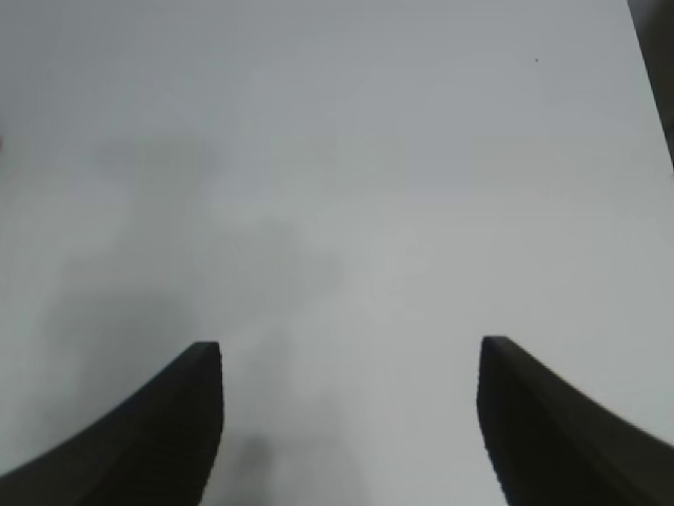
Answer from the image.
farther from viewpoint point 102,403 vs point 628,194 ... point 628,194
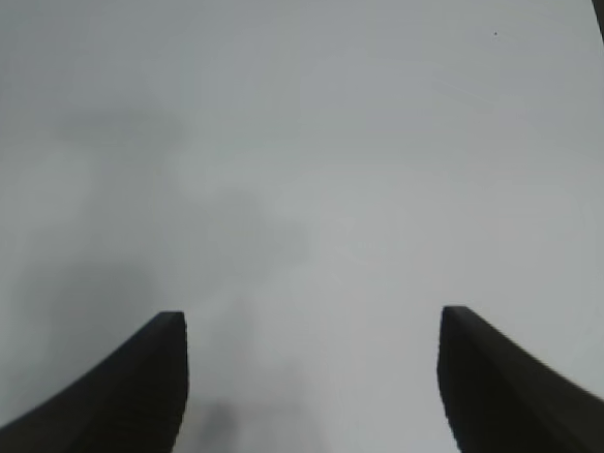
farther from viewpoint point 275,149 vs point 262,348 ... point 275,149
